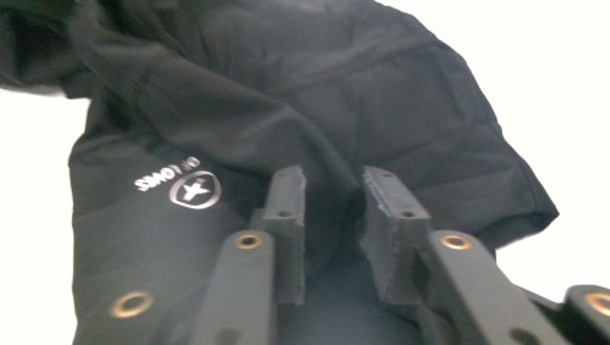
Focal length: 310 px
**Give me the direct distance from the spot at pixel (294, 232) to the spot at pixel (146, 114). Report lengths in millimetres. Answer in a sentence.**
As the crow flies, the spot at pixel (294, 232) to the spot at pixel (146, 114) is 112 mm.

**Taking 230 mm as the threshold, is the spot at pixel (301, 109) beyond it from the camera? Return a boolean.**
false

**Of the two, the spot at pixel (462, 107) and the spot at pixel (294, 232), which is closest to the camera? Answer in a sentence.**
Out of the spot at pixel (462, 107) and the spot at pixel (294, 232), closest to the camera is the spot at pixel (294, 232).

**Relative to the camera, is the spot at pixel (25, 38) nearer than the spot at pixel (146, 114)? Return a boolean.**
false

**What distance separates the spot at pixel (593, 269) from the camera, in millimetres? Answer in a sentence.**
The photo places the spot at pixel (593, 269) at a depth of 127 mm.

**what is distance between the spot at pixel (301, 109) and the spot at pixel (593, 269)
Report lengths in millimetres. Answer in a sentence.**
The vector from the spot at pixel (301, 109) to the spot at pixel (593, 269) has a length of 140 mm.

**Please report the distance between the lens and the spot at pixel (548, 258). Report lengths in millimetres. Answer in a sentence.**
The scene depth at the spot at pixel (548, 258) is 128 mm.

